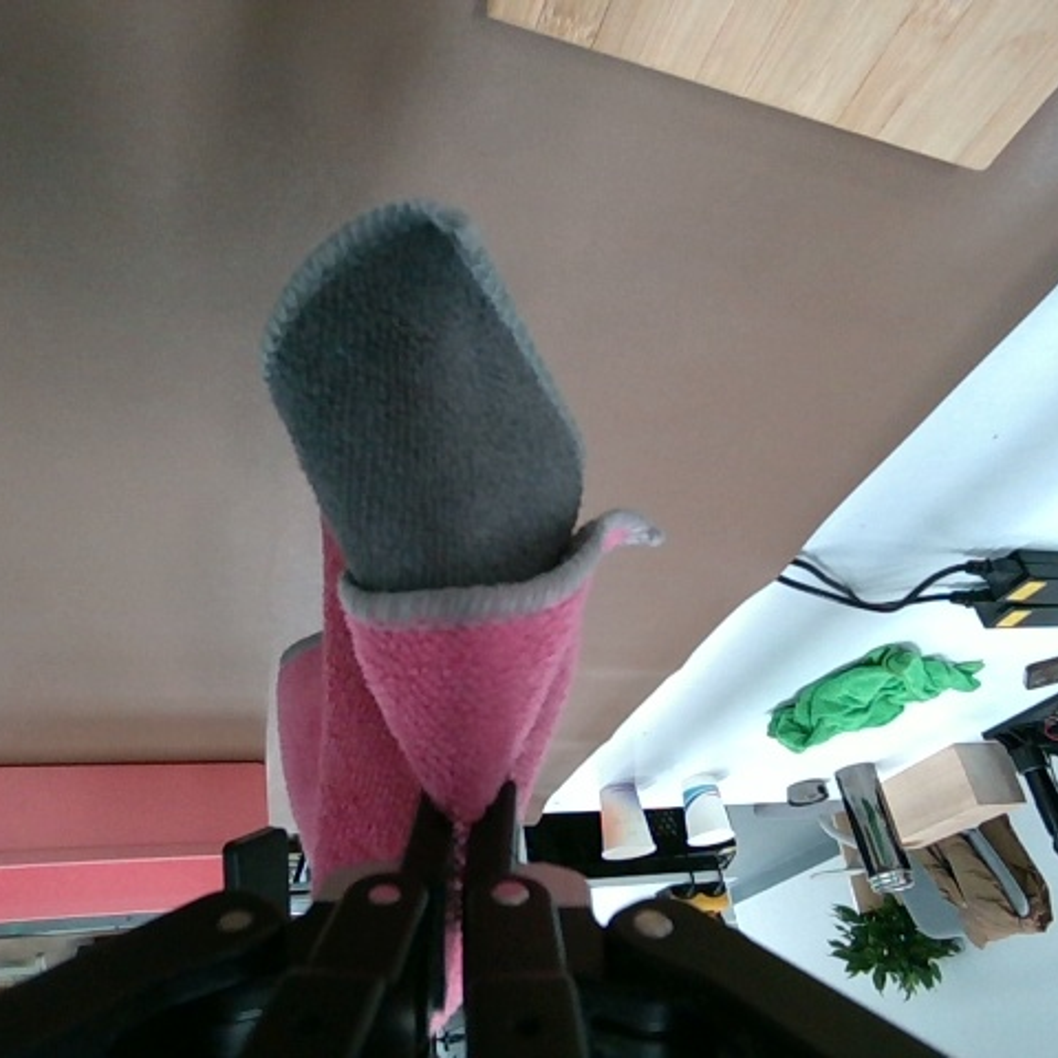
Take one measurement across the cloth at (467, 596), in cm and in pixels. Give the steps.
Real size ~ 9.9 cm
Edge pixels: (454, 215), (475, 821)
Apparent size = sqrt((475 - 454)**2 + (821 - 215)**2) = 606 px
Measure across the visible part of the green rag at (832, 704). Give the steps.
Real size ~ 20.4 cm
Edge pixels: (770, 729), (945, 661)
Apparent size = sqrt((945 - 770)**2 + (729 - 661)**2) = 188 px
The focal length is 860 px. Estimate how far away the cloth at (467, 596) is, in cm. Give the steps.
Depth = focal length * real size / apparent size = 860 * 9.9 / 606 = 14.0 cm
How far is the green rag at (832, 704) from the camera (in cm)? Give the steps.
Depth = focal length * real size / apparent size = 860 * 20.4 / 188 = 93.3 cm
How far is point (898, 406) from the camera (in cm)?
54.1
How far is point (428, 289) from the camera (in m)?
0.131
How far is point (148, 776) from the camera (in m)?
0.846
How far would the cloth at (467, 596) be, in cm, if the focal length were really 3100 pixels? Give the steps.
Depth = focal length * real size / apparent size = 3100 * 9.9 / 606 = 50.6 cm
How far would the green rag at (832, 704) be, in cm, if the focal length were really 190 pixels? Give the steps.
Depth = focal length * real size / apparent size = 190 * 20.4 / 188 = 20.6 cm
